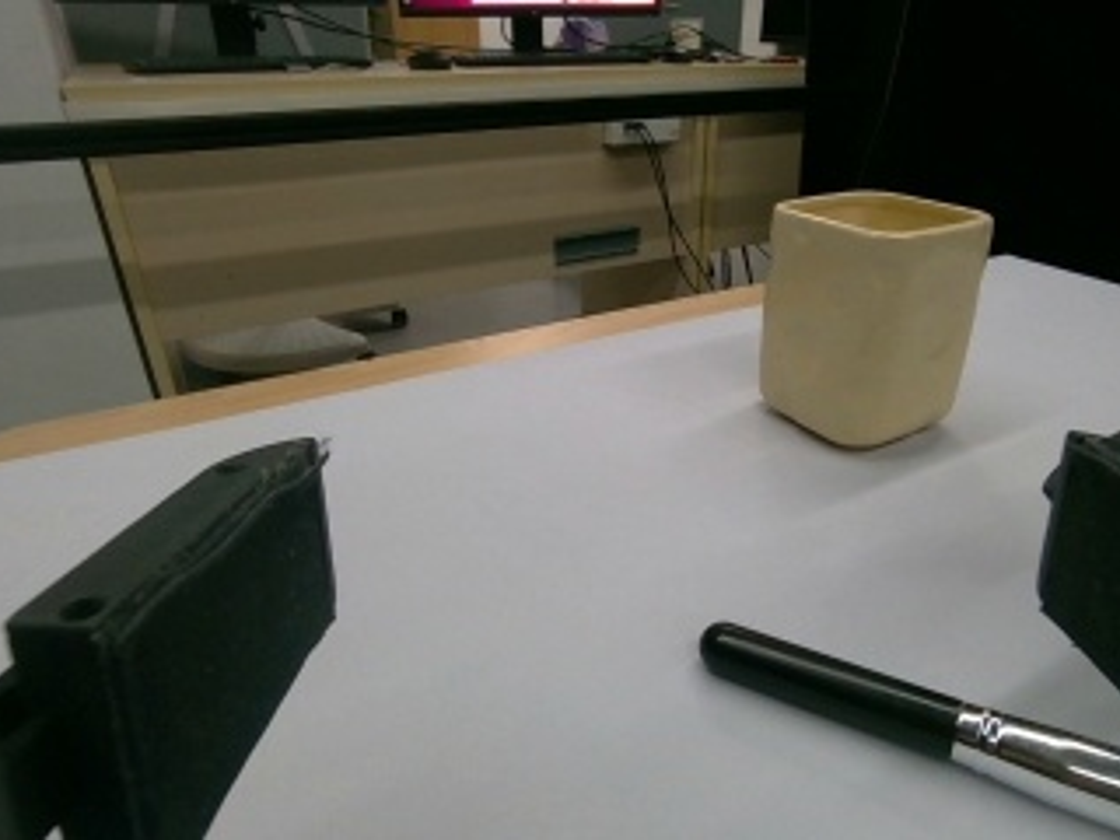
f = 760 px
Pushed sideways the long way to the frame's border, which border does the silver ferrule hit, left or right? left
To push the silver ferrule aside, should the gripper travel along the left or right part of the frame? right
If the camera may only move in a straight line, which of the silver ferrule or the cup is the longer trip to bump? the cup
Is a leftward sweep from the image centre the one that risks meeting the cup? no
